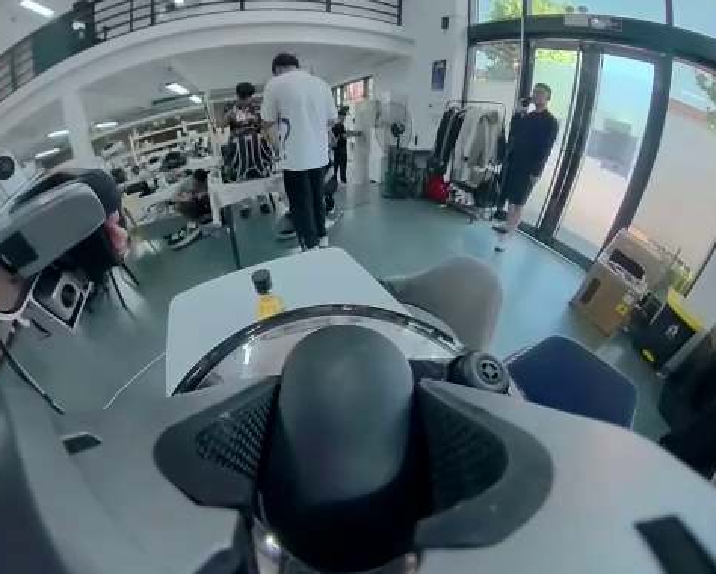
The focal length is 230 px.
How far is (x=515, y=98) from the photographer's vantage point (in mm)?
2430

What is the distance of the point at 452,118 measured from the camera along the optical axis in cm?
298.2

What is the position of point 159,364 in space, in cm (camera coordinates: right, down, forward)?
(-150.9, 63.3, 137.0)

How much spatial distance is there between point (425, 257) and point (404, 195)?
7.283ft

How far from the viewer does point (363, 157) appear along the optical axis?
5.101 metres

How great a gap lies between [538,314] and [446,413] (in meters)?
2.448

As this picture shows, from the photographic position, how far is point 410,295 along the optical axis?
1.066m

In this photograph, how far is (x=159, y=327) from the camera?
1.641 meters

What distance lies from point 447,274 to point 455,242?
7.069 ft

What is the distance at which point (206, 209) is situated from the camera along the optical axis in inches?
116.27

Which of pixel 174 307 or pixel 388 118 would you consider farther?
pixel 388 118

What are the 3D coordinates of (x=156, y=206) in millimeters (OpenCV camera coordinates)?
(-4425, -1710, 3770)

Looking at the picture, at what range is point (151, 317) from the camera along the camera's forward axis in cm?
170.3

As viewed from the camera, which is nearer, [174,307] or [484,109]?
[174,307]

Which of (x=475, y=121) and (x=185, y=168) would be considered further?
(x=185, y=168)

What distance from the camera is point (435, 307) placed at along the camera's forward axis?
1021 millimetres

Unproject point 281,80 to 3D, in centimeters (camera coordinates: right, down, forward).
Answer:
(-60.3, -166.8, 137.3)

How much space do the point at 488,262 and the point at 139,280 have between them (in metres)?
4.234

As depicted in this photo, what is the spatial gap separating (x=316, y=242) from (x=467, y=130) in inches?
110.40

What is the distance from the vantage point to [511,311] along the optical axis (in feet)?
6.333

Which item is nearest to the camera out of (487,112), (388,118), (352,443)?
(352,443)

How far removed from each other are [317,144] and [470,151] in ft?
7.843

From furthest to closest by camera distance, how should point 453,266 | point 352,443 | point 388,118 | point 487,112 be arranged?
point 388,118 → point 487,112 → point 453,266 → point 352,443
